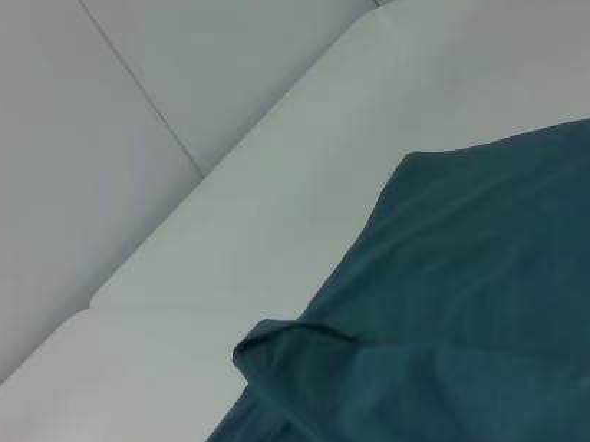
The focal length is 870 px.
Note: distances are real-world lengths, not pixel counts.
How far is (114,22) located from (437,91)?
37.2 cm

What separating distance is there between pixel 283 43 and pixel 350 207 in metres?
0.456

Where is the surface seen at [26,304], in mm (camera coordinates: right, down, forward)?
(-274, 86, 881)

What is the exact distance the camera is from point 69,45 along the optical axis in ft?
3.006

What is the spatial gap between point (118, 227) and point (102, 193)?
0.139 ft

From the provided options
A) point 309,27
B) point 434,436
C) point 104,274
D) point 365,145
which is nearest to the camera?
point 434,436

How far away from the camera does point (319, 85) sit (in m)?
1.046

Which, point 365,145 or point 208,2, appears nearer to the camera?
point 365,145

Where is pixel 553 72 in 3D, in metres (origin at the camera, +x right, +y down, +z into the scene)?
(0.206, -0.119, 0.710)

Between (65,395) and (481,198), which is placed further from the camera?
(65,395)

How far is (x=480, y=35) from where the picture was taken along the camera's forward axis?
872mm

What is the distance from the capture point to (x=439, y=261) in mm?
567

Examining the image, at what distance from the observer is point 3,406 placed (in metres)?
0.793

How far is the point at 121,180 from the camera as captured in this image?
956mm

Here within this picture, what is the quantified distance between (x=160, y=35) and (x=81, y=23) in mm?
100

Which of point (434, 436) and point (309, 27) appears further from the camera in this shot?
point (309, 27)

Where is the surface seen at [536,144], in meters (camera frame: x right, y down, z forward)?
(0.168, -0.054, 0.622)

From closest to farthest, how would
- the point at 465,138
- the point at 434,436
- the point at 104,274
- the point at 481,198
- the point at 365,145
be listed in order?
the point at 434,436 → the point at 481,198 → the point at 465,138 → the point at 365,145 → the point at 104,274

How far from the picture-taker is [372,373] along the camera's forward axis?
50.6cm

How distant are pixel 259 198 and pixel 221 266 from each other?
10.8 centimetres

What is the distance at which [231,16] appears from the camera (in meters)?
1.059

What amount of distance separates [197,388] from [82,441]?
107 millimetres

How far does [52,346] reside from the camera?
33.34 inches
